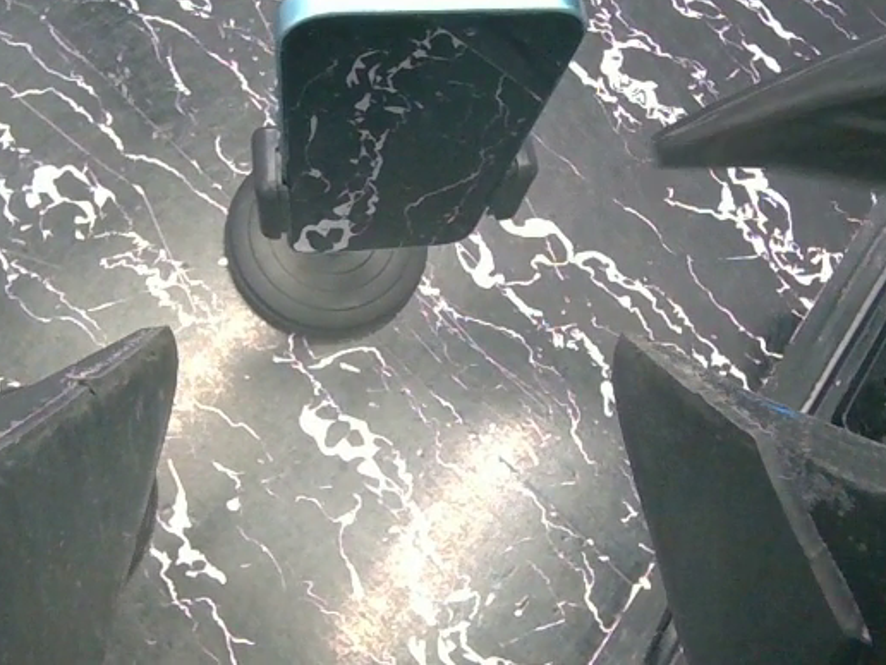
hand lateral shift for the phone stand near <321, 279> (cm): 4.2 to the left
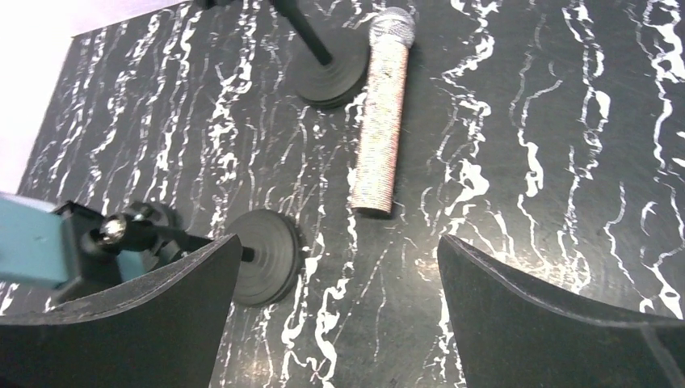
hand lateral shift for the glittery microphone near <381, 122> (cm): 4.0 to the right
